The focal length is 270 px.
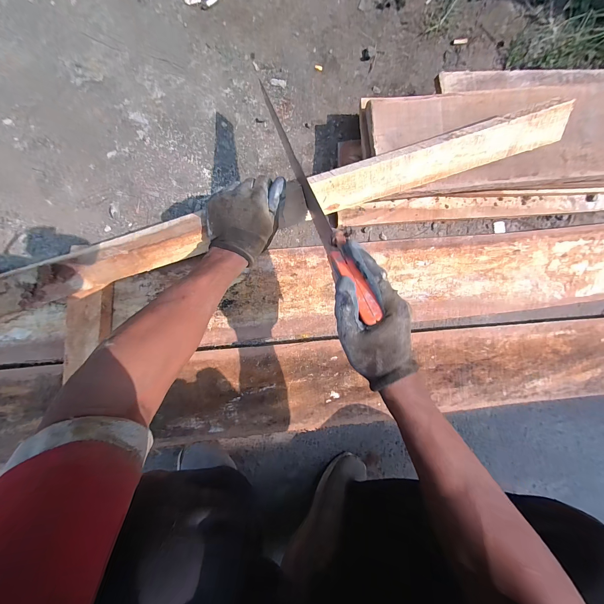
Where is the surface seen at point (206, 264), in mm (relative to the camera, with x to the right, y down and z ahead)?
(-128, -50, 363)

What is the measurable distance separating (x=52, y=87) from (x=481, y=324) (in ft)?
3.23

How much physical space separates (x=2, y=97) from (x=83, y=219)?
0.24 m

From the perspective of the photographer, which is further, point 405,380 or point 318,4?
point 318,4

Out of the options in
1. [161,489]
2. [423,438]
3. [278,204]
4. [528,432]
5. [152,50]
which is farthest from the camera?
[528,432]

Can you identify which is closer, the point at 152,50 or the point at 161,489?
the point at 161,489

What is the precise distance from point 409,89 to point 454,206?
0.27 m

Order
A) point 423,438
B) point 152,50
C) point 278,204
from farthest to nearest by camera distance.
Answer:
point 152,50, point 278,204, point 423,438

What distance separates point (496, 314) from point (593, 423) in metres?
0.39

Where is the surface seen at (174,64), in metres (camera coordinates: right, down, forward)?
(-0.240, -0.450, 0.513)

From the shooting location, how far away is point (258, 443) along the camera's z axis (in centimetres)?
57.9

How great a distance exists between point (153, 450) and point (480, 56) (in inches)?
41.66

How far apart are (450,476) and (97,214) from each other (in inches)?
27.61

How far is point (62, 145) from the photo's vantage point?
0.52 meters

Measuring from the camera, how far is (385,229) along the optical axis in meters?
0.59

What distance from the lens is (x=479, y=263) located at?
23.17 inches

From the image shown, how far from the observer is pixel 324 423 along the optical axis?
0.56m

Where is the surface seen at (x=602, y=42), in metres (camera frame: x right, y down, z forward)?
(0.635, -0.549, 0.573)

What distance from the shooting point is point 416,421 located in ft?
0.90

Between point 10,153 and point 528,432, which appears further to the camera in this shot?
point 528,432

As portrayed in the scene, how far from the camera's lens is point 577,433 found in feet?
2.17

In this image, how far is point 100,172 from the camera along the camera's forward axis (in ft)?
1.74

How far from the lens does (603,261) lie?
615mm
